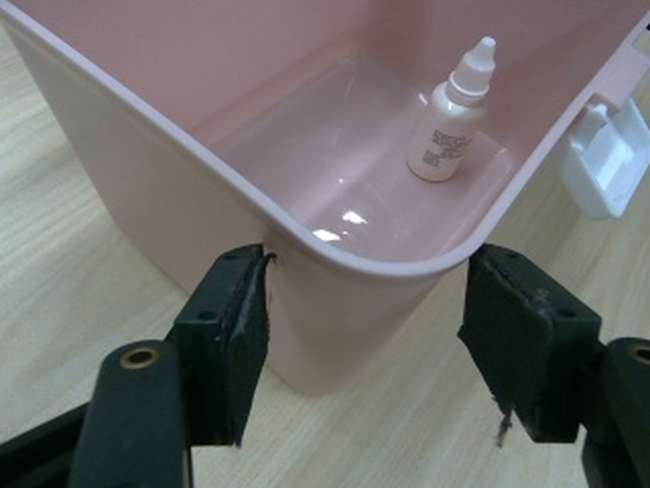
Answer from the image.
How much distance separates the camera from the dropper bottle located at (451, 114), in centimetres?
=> About 22.3 cm from the camera.
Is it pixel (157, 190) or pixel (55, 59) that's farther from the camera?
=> Farther: pixel (157, 190)
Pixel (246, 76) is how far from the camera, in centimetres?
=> The depth is 25.3 cm.
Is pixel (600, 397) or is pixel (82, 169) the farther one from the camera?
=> Pixel (82, 169) is further.
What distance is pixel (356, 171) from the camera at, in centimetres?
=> Roughly 25.7 cm.
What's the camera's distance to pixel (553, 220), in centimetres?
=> About 25.8 cm.
